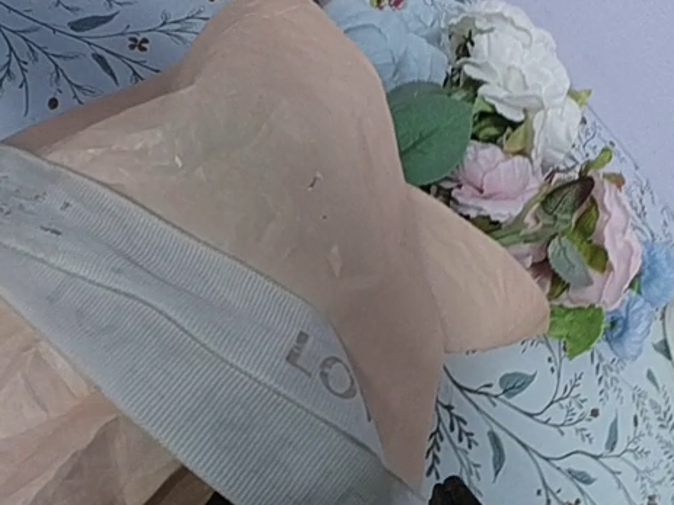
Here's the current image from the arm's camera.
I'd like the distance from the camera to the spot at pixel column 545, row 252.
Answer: 8.6 in
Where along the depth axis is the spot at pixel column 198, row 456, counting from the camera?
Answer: 3.1 in
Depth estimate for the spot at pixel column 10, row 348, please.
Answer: 3.3 in
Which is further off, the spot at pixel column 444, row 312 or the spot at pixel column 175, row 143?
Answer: the spot at pixel column 444, row 312
